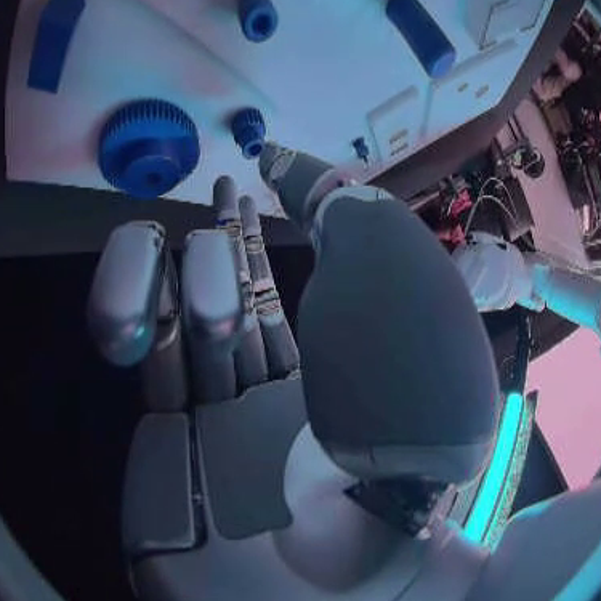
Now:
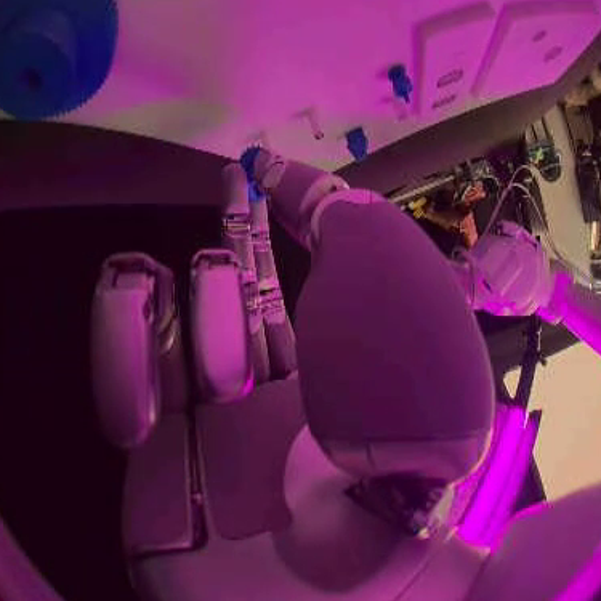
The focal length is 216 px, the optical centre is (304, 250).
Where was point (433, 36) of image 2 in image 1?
[379, 119]
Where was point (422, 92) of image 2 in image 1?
[380, 149]
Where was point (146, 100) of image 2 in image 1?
[198, 184]
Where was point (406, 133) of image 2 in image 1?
[377, 174]
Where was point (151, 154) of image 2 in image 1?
[191, 215]
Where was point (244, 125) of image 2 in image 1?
[257, 192]
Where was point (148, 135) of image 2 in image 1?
[193, 203]
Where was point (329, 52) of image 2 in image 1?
[311, 144]
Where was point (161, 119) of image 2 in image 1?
[204, 194]
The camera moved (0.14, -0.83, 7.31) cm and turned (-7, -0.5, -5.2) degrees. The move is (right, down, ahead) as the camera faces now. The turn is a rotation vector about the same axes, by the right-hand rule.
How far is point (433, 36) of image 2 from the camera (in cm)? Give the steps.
In image 1: (379, 119)
Lens distortion: too large to triangulate
Depth by eye ≈ 8.9 cm
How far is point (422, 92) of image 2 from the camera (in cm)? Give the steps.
In image 1: (380, 149)
Lens distortion: too large to triangulate
Depth by eye ≈ 14.5 cm
